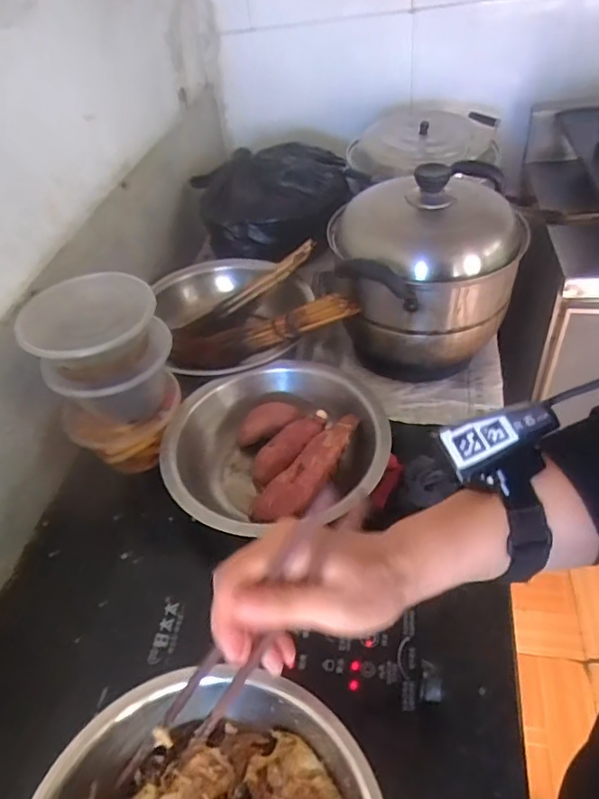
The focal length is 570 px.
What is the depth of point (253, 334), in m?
0.777
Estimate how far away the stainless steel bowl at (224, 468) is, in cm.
67.8
